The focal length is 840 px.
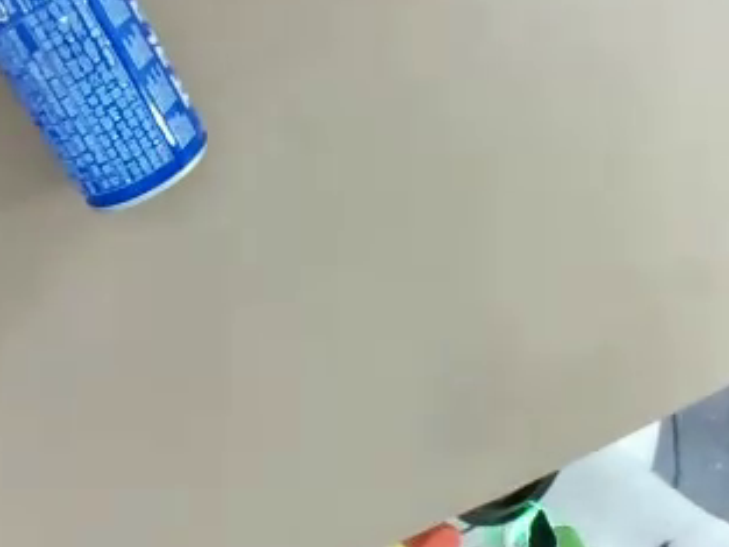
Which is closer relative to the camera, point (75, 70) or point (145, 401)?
point (75, 70)

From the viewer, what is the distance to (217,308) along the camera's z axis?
0.37m

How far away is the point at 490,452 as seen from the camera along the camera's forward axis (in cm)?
51.3

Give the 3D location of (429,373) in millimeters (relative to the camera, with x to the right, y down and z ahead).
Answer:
(36, 54, 459)

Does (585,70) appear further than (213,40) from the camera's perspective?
Yes

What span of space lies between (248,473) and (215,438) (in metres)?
0.03

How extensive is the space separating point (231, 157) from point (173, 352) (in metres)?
0.09

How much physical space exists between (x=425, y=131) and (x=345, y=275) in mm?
79

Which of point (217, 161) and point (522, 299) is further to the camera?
point (522, 299)

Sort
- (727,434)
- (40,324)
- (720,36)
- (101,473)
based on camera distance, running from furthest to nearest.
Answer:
1. (727,434)
2. (720,36)
3. (101,473)
4. (40,324)

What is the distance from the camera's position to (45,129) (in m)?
0.27

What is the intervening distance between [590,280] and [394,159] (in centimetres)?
17.6

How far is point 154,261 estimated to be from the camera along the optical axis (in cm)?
34.6

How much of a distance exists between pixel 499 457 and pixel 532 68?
0.782ft

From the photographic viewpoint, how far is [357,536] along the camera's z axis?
0.47m

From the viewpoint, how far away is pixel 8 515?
0.34 metres

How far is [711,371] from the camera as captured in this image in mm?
639

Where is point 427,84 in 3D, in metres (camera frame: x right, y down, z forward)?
(0.031, -0.089, 0.394)

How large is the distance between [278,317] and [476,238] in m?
0.12

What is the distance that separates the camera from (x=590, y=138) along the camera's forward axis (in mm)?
468

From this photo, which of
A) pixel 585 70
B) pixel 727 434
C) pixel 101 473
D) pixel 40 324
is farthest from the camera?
pixel 727 434

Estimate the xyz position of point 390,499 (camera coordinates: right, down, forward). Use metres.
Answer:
(0.016, 0.130, 0.477)

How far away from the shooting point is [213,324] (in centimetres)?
37.2
